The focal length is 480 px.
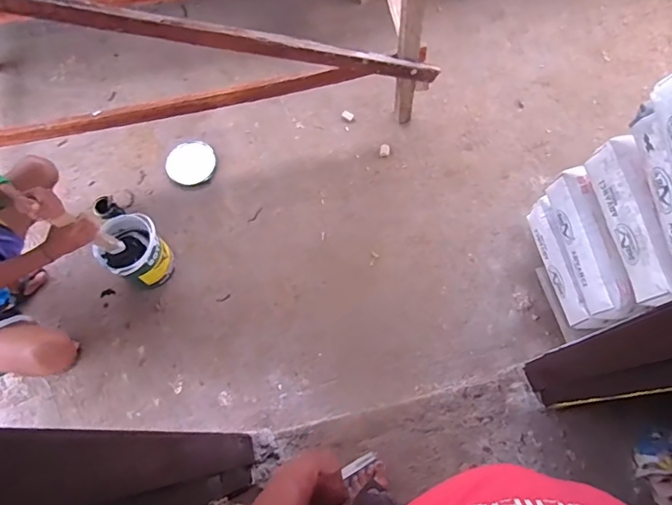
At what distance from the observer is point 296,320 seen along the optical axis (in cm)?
152.5

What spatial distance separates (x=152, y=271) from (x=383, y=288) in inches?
29.03

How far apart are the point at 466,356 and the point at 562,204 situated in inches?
20.84

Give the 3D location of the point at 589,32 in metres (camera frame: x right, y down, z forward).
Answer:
(0.987, -0.853, 1.855)

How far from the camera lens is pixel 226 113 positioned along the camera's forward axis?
1.823m

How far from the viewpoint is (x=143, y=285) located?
158.9 cm

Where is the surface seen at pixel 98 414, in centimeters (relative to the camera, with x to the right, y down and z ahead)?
(-72.1, 49.2, 144.6)

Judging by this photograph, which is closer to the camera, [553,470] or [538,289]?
[553,470]

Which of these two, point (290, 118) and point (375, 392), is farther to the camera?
point (290, 118)

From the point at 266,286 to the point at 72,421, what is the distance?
698 mm

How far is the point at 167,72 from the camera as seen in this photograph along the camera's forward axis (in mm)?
1944

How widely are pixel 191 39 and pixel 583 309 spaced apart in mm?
1239

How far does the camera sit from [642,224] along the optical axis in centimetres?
103.9

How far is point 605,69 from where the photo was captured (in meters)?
1.827

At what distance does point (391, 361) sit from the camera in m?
1.479

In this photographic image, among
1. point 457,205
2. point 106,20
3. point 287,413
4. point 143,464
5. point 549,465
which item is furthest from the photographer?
point 457,205

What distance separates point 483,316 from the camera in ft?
4.907

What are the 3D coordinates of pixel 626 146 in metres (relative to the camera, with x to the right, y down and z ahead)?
(0.644, -0.234, 1.058)

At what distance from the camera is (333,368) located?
4.858ft

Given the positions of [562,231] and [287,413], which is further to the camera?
[287,413]

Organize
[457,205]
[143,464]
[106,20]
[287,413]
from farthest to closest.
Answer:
1. [457,205]
2. [287,413]
3. [106,20]
4. [143,464]

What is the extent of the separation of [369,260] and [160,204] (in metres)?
0.775

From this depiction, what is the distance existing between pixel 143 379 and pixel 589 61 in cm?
196.0
